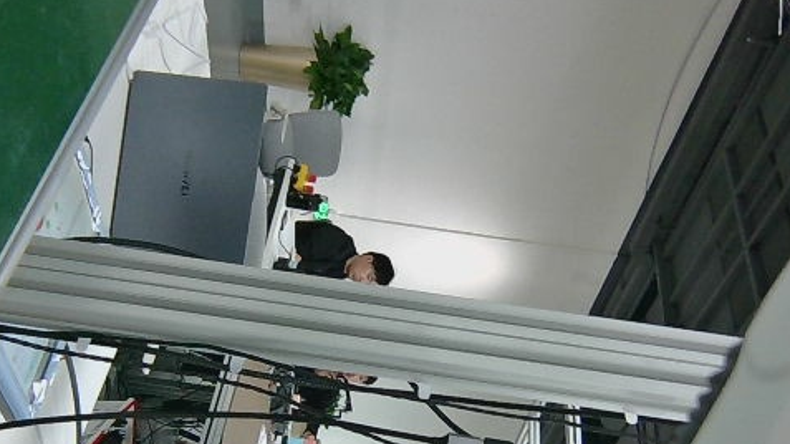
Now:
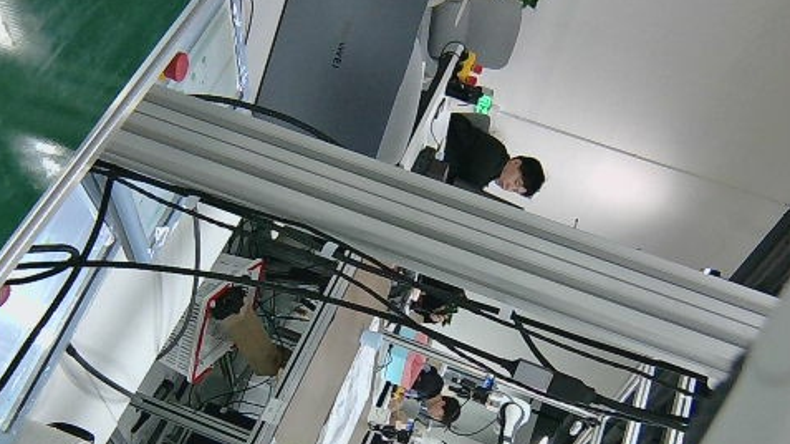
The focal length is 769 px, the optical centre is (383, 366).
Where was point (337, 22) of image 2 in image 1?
[178, 153]
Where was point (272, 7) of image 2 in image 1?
[110, 148]
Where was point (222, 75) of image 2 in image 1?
[77, 218]
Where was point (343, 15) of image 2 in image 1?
[183, 146]
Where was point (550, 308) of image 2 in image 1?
[469, 379]
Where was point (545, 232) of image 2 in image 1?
[447, 308]
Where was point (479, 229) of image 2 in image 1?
[382, 316]
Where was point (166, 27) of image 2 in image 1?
[40, 173]
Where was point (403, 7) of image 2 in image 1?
[240, 130]
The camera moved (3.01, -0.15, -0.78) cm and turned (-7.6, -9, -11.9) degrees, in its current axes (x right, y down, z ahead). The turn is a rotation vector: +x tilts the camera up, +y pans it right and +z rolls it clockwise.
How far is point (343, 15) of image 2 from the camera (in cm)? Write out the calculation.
In image 1: (183, 146)
Lens distortion: small
With the camera's turn undone = (183, 146) rotated by (7.6, 9, 11.9) degrees = (362, 12)
Disparity in x = 362 - 343 = 19 px
Pixels from centre = 362 - 383 = -21 px
Depth = (focal length * move right - pixels from centre * move ahead) / disparity = (769 * 3.01 - (-21) * (-0.78)) / 19 = (2314.69 - 16.38) / 19 = 2298.31 / 19 = 121.0 cm
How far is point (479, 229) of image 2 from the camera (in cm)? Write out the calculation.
In image 1: (382, 316)
Lens distortion: small
With the camera's turn undone = (382, 316) rotated by (7.6, 9, 11.9) degrees = (526, 225)
Disparity in x = 526 - 479 = 47 px
Pixels from centre = 526 - 383 = 143 px
Depth = (focal length * move right - pixels from centre * move ahead) / disparity = (769 * 3.01 - 143 * (-0.78)) / 47 = (2314.69 - (-111.54)) / 47 = 2426.23 / 47 = 51.6 cm
